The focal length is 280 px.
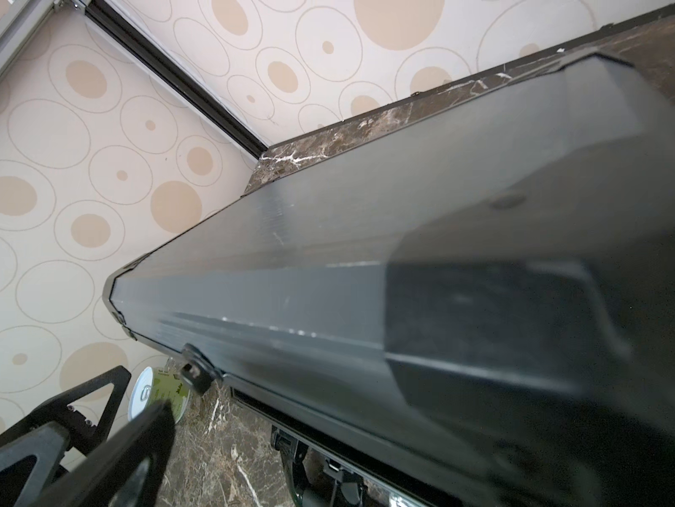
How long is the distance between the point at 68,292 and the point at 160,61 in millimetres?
440

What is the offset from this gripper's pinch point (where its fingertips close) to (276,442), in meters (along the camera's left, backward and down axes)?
(0.047, -0.158, 0.109)

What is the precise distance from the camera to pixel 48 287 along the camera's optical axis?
439 mm

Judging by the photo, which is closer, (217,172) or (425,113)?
(425,113)

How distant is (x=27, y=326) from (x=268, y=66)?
580 mm

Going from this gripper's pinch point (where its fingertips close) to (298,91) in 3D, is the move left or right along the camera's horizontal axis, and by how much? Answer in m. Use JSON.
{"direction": "left", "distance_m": 0.062}

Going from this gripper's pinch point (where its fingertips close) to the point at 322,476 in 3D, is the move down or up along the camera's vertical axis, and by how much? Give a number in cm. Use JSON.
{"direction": "down", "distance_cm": 14.0}

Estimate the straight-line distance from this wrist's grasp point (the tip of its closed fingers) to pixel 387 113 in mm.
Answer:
414

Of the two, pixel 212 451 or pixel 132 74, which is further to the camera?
pixel 132 74

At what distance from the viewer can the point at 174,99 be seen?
566mm

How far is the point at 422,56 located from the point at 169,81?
0.48 meters

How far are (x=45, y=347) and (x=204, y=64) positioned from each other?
55.7 centimetres

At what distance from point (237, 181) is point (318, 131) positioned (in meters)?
0.26

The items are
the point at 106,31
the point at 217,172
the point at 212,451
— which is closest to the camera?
the point at 212,451

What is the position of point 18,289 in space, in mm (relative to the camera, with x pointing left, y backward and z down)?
(524, -411, 55)

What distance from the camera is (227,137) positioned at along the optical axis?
0.65m

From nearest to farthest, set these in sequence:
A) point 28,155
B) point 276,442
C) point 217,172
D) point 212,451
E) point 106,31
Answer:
point 276,442 < point 212,451 < point 28,155 < point 106,31 < point 217,172

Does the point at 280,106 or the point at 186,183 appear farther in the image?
the point at 186,183

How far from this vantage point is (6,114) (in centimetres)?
38.9

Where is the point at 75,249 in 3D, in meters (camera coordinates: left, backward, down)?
(0.472, -0.462, -0.007)

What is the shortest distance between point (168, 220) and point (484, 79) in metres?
0.59

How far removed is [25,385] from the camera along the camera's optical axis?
0.42 meters

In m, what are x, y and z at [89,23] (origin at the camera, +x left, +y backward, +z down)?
(0.438, -0.454, -0.378)

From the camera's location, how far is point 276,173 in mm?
567

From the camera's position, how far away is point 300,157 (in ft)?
1.74

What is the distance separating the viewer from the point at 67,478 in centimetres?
5.6

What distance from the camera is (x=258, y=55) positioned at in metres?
0.46
